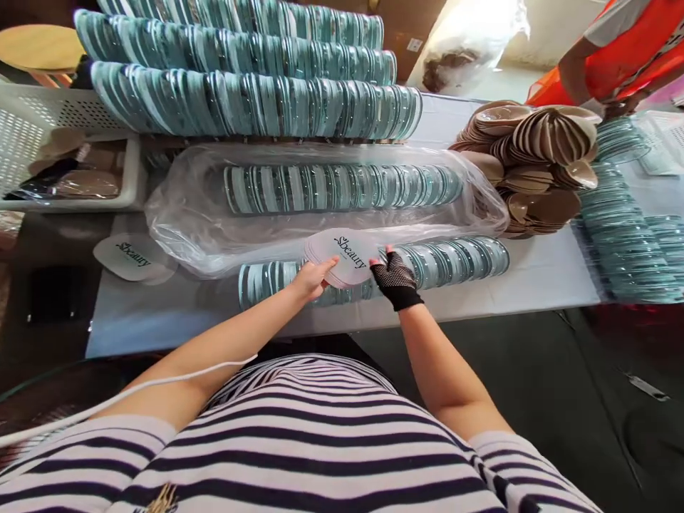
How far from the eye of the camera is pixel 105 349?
0.474 metres

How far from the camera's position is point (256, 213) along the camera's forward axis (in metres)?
0.615

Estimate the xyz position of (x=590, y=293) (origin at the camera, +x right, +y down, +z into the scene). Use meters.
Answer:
(0.880, 0.176, 0.767)

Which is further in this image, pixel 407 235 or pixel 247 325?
pixel 407 235

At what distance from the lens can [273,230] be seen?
0.620 metres

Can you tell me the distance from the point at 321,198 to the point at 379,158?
0.824ft

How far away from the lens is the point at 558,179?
2.217 feet

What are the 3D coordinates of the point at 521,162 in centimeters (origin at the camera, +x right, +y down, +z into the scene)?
(53.8, -37.5, 64.5)

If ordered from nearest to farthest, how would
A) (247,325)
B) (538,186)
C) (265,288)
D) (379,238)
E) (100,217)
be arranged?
1. (247,325)
2. (265,288)
3. (379,238)
4. (100,217)
5. (538,186)

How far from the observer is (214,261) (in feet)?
1.796

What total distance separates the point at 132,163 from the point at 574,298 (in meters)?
1.370

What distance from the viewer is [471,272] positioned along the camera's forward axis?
0.582 meters

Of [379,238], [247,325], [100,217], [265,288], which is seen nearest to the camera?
[247,325]

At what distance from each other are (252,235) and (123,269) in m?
0.306

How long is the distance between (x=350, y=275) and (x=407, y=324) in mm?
157

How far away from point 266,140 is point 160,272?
509mm

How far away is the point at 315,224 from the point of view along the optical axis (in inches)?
25.61

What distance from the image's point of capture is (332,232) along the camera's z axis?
1.483ft

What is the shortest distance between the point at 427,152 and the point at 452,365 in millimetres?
675

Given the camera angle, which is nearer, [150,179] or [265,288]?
[265,288]

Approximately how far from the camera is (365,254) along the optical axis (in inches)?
18.09

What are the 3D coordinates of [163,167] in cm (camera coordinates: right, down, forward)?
(-45.6, -30.2, 58.5)

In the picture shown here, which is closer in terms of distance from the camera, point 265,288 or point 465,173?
point 265,288
